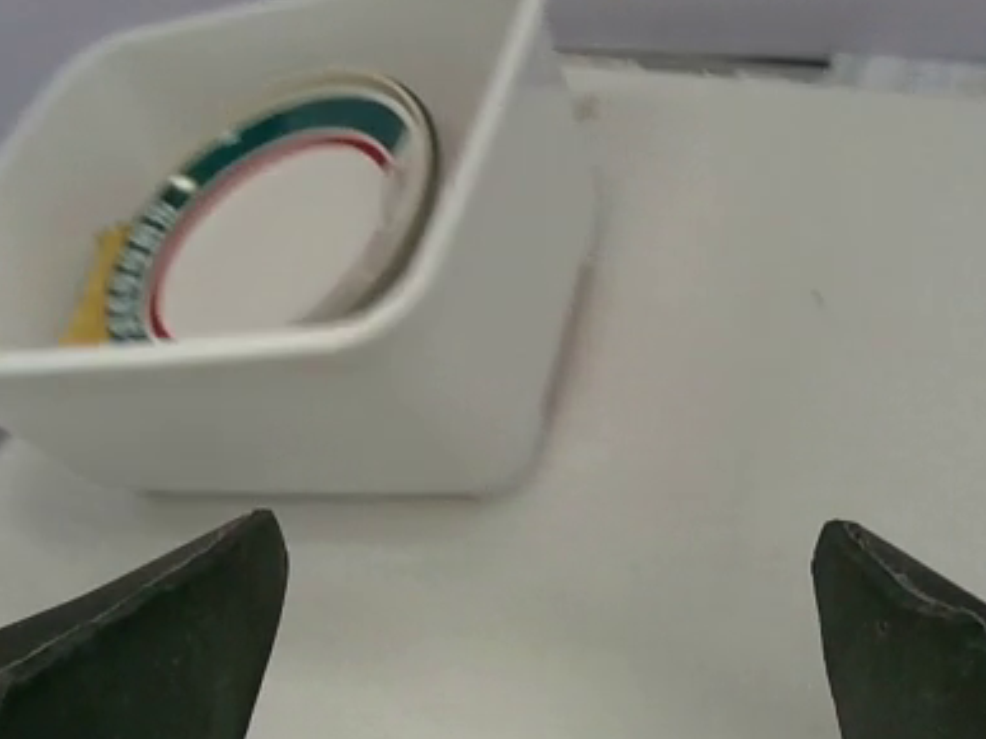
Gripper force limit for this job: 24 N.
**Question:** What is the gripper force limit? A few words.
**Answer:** 24 N

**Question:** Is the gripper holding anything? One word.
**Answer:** No

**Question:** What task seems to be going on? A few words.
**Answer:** Moving items in or out of a container

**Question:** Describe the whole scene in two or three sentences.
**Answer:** A white plastic tub sits on a pale surface at the upper left, holding round plate-like items with a green and red rim and something yellow. Two dark gripper fingers reach in from the bottom corners, spread apart. The rest of the surface is mostly empty, and the picture is a little blurry.

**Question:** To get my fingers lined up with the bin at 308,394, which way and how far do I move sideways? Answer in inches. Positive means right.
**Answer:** -5

